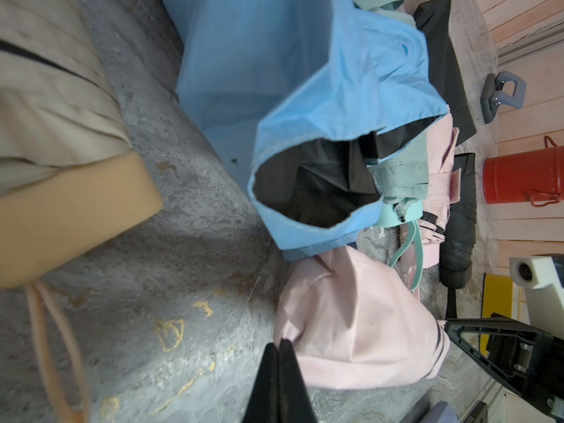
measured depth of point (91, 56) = 7.7 cm
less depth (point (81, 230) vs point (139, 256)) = point (81, 230)
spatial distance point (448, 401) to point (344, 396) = 26.2 cm
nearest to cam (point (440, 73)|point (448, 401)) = point (440, 73)
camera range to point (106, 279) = 9.9 cm
